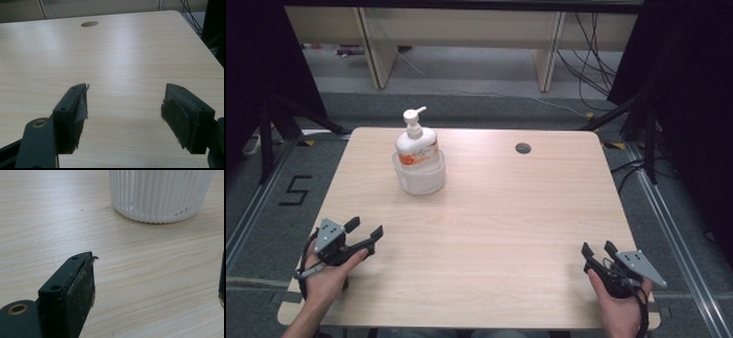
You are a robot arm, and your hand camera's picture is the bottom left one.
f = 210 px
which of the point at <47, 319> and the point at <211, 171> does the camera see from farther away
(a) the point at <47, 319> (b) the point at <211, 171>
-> b
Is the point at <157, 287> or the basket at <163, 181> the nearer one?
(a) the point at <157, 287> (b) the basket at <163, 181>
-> a
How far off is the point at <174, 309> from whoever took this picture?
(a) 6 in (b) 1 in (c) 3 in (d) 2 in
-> a
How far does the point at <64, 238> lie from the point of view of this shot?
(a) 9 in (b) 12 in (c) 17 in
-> a
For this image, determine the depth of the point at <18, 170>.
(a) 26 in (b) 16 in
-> b
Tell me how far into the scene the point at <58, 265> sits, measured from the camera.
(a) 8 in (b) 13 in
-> a
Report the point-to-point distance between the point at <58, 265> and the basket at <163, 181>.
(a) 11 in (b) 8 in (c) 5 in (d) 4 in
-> c
